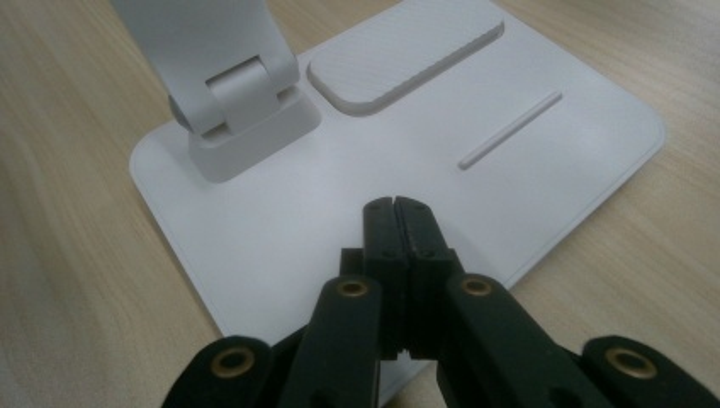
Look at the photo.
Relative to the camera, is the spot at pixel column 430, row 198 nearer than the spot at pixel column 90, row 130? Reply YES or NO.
YES

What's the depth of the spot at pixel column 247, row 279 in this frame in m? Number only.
0.111

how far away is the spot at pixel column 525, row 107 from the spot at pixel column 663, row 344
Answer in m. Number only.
0.089

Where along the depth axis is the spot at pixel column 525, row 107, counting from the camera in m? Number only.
0.140

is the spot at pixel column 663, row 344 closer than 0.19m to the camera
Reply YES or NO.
YES

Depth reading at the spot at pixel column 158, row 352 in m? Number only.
0.117

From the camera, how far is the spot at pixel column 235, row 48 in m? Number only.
0.105

